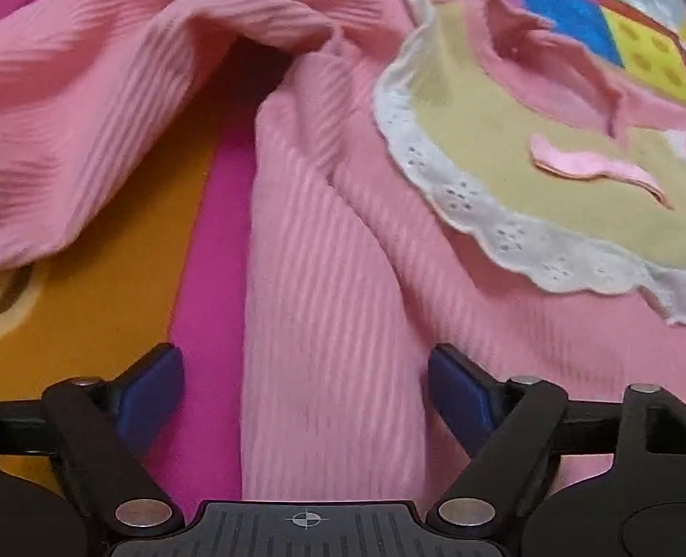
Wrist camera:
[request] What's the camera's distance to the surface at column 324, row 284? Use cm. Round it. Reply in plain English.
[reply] The distance from the camera to the surface at column 324, row 284 is 14 centimeters.
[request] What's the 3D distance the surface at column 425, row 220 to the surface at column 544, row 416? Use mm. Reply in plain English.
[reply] The estimated distance from the surface at column 544, row 416 to the surface at column 425, row 220 is 95 millimeters.
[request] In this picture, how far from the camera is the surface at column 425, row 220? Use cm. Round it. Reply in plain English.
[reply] Along the camera's viewing axis, the surface at column 425, row 220 is 17 centimeters out.
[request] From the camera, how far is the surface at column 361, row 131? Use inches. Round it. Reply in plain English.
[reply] In camera coordinates, the surface at column 361, row 131 has a depth of 7 inches.
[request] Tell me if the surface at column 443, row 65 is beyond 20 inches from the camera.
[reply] Nope
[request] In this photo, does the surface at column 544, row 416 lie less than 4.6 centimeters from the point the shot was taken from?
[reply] Nope
